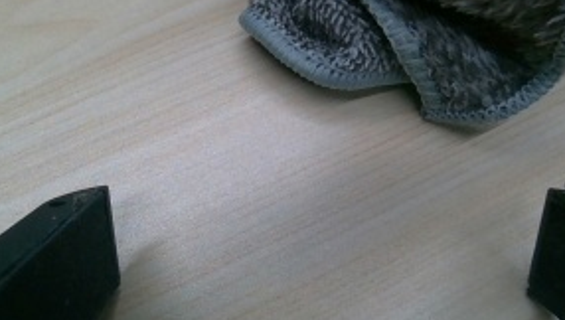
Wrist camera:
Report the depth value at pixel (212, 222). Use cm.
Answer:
10.2 centimetres
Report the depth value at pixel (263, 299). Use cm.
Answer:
9.3 centimetres
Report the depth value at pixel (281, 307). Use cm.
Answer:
9.2 centimetres
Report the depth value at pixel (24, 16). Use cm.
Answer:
13.8 centimetres
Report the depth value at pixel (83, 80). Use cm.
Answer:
12.5 centimetres
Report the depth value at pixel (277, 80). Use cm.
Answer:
12.4 centimetres
